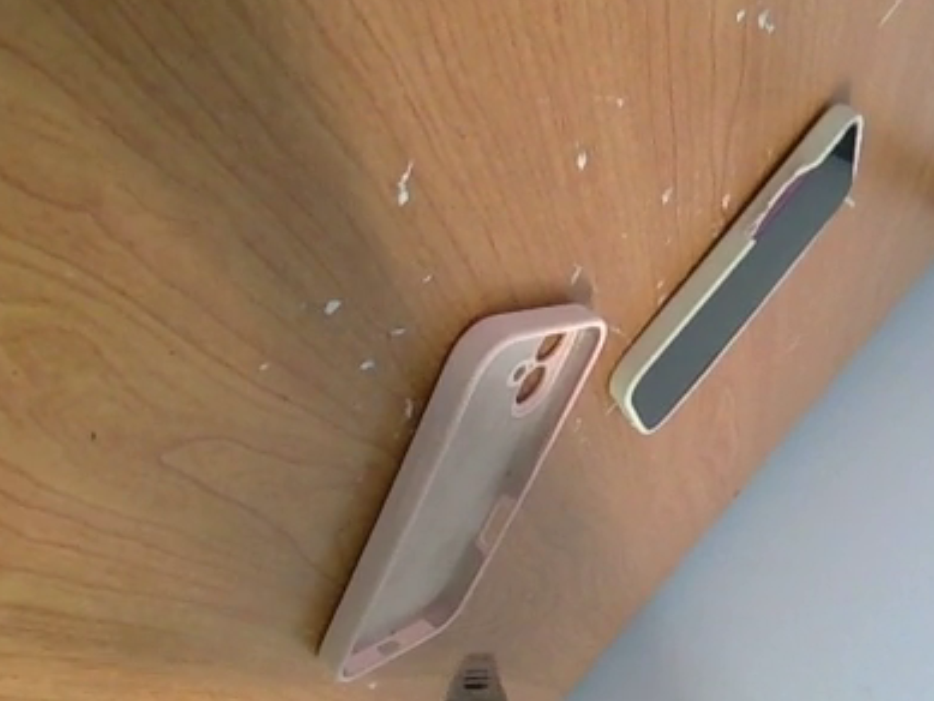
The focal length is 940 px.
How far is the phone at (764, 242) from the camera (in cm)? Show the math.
True span ≈ 15.3 cm
Opposite edges: (625, 413), (861, 125)
Apparent span = √((861 − 625)² + (413 − 125)²) = 372 px
Depth = focal length × true span ÷ apparent span = 940 × 15.3 ÷ 372 = 38.7 cm
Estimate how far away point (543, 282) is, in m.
0.29
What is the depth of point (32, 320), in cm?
15.8
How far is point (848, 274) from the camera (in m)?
0.60
